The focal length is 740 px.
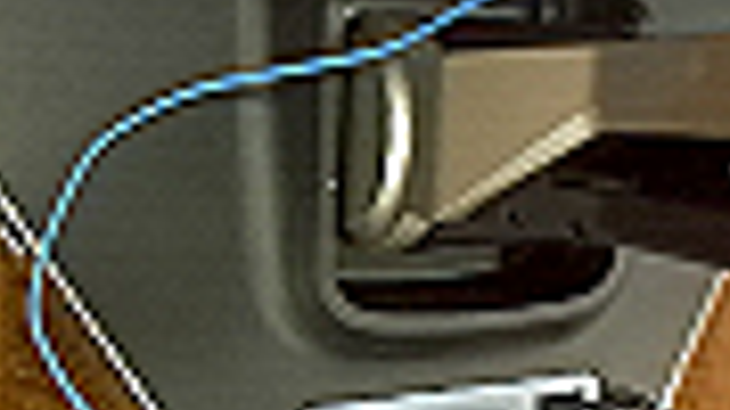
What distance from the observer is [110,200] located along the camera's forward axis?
377 mm

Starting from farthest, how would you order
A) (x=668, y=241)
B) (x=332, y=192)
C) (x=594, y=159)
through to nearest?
(x=332, y=192) > (x=594, y=159) > (x=668, y=241)

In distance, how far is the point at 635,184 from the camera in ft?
1.041

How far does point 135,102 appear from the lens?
1.246 ft

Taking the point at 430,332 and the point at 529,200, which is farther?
the point at 430,332

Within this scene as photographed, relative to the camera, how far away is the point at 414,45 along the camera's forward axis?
1.173 ft

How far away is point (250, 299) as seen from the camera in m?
0.412

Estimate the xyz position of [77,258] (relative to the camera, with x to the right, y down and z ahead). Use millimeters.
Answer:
(-149, 28, 372)

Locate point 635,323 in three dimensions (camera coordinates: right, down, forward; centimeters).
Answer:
(18.7, 8.4, 54.6)

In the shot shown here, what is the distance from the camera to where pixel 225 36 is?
0.398 m

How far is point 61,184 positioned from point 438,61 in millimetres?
197

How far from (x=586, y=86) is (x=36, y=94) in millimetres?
258

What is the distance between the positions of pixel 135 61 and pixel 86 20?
0.105 feet

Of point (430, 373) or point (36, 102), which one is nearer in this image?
point (36, 102)

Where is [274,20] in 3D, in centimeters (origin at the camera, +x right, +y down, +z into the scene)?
(-5.0, -10.1, 40.7)

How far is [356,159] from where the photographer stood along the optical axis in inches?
14.95

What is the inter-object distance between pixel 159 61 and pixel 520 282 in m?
0.274

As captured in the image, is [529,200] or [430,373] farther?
[430,373]

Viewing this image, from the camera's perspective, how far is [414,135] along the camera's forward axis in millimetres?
358

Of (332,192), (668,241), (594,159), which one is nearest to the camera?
(668,241)

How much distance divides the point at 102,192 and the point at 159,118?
4.9 centimetres

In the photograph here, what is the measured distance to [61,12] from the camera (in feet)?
1.206

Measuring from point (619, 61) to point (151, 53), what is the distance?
0.228 meters
